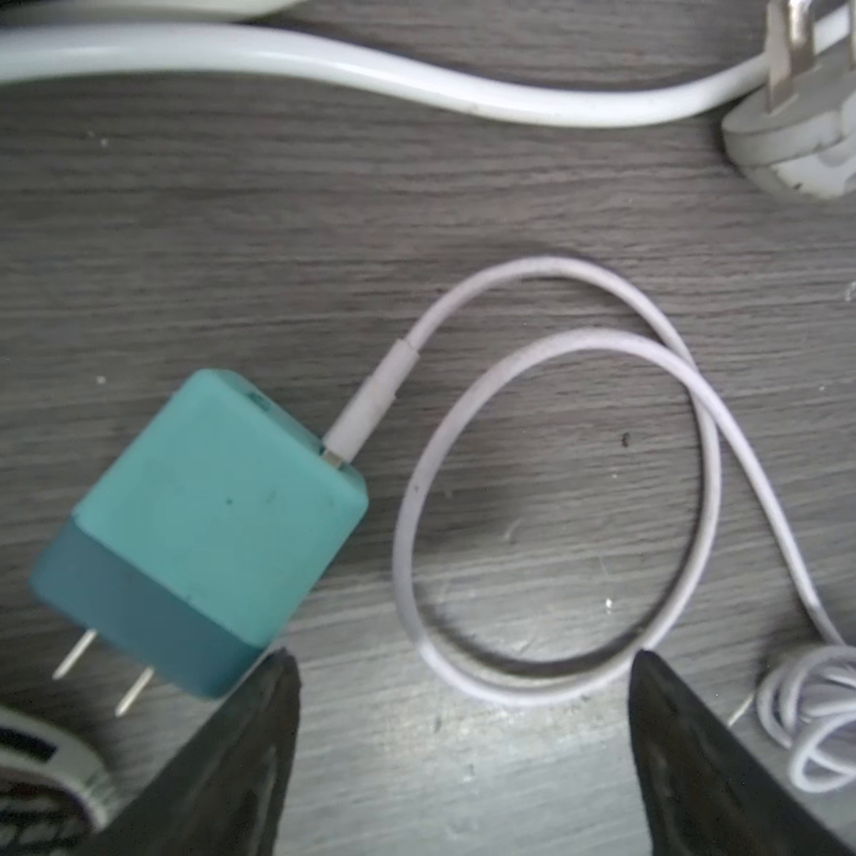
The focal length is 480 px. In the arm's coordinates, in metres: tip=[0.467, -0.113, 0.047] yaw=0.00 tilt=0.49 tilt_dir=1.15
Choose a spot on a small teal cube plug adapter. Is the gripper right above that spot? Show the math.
Small teal cube plug adapter: pixel (190, 554)
Spot straight below the gripper: (432, 630)
Gap right in the picture ≈ -0.045 m
Gap up in the picture ≈ 0.029 m
Picture right, in the arm's axes = (cos(yaw), sin(yaw)) = (cos(0.00), sin(0.00)) = (1.000, 0.000)
Picture up, in the arm's axes = (-sin(yaw), cos(yaw)) = (0.000, 1.000)
Move = gap right × picture right + gap up × picture up = -0.045 × (1.000, 0.000) + 0.029 × (0.000, 1.000) = (-0.045, 0.029) m
New position = tip + move = (0.467, -0.113) + (-0.045, 0.029) = (0.422, -0.084) m
Distance to move = √((-0.045)² + 0.029²) = 0.054 m
Lined up (within 0.02 m)? 0.054 ≥ 0.02, so no
